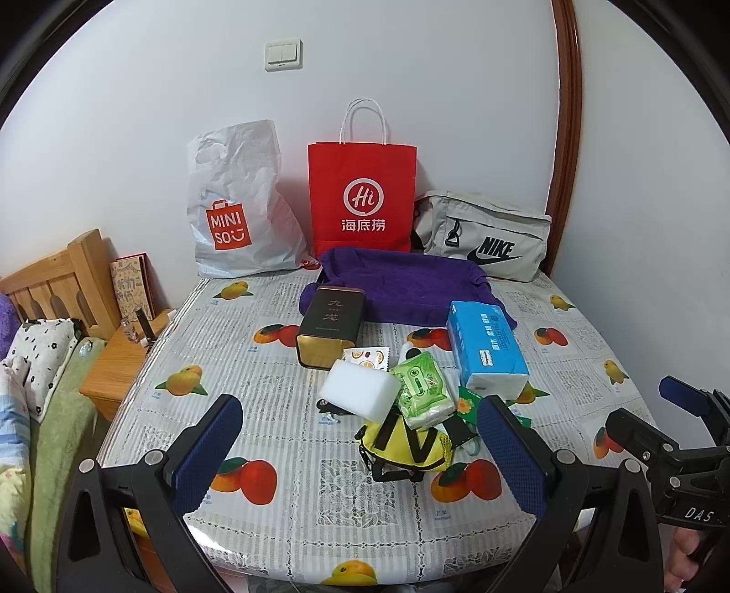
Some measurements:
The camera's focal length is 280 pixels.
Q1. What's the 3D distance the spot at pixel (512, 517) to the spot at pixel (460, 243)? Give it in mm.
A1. ~546 millimetres.

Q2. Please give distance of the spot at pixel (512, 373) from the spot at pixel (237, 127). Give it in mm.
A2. ~573 millimetres.

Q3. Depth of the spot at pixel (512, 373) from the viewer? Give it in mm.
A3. ~312 millimetres.

